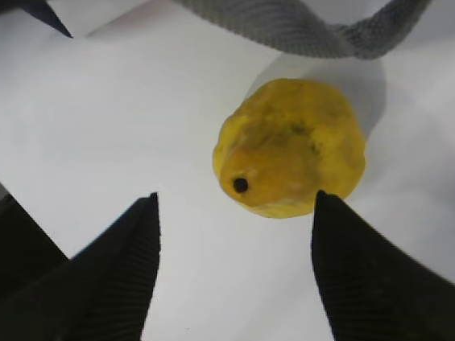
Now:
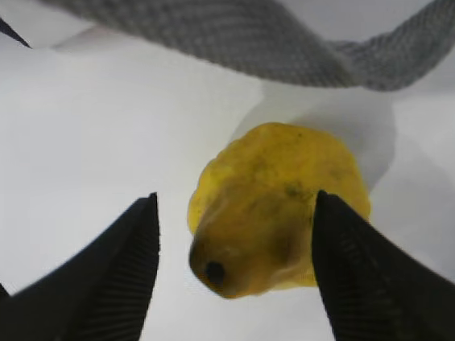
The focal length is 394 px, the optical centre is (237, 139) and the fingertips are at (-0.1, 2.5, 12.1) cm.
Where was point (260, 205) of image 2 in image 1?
[272, 138]
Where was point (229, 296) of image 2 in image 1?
[251, 204]
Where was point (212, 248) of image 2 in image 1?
[236, 169]
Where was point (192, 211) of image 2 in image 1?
[216, 157]
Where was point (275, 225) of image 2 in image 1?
[285, 151]
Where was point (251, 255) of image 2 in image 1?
[268, 171]
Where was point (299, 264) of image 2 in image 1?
[306, 183]
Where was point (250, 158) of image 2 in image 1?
[261, 107]
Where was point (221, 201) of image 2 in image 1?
[240, 139]
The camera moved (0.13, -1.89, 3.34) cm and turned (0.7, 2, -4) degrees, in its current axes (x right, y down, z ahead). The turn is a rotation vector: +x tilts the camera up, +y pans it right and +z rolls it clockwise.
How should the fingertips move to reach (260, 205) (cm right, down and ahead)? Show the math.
In image 1: (272, 138)
Lens distortion: small
With the camera's turn undone = (272, 138) rotated by (-0.7, -2, 4) degrees = (258, 145)
Disparity in y = 145 - 205 = -60 px
Pixels from centre = 145 - 139 = 6 px
Depth = (focal length · move down - pixels from centre · move ahead) / disparity = (394 · (-1.89) - 6 · 3.34) / (-60) = (-744.66 - 20.04) / (-60) = -764.7 / (-60) = 12.7 cm
Right of the camera = (x - centre x) · depth / focal length = (260 - 237) · 12.7 / 394 = 0.7 cm
Down from the camera = (y - centre y) · depth / focal length = (205 - 139) · 12.7 / 394 = 2.1 cm
Offset = (right, down, depth) - fingertips = (0.7, 2.1, 12.7) - (-0.1, 2.5, 12.1) = (0.8, -0.4, 0.6) cm
Would closing now pinch that exact spot? maybe
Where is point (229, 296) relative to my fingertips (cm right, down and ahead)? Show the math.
In image 1: (251, 204)
Lens distortion: small
With the camera's turn undone = (251, 204) rotated by (-0.7, -2, 4) degrees = (233, 209)
Disparity in y = 209 - 296 = -87 px
Pixels from centre = 209 - 139 = 70 px
Depth = (focal length · move down - pixels from centre · move ahead) / disparity = (394 · (-1.89) - 70 · 3.34) / (-87) = (-744.66 - 233.8) / (-87) = -978.46 / (-87) = 11.2 cm
Right of the camera = (x - centre x) · depth / focal length = (229 - 237) · 11.2 / 394 = -0.2 cm
Down from the camera = (y - centre y) · depth / focal length = (296 - 139) · 11.2 / 394 = 4.5 cm
Offset = (right, down, depth) - fingertips = (-0.2, 4.5, 11.2) - (-0.1, 2.5, 12.1) = (-0.1, 2.0, -0.9) cm
Would closing now pinch that exact spot? maybe
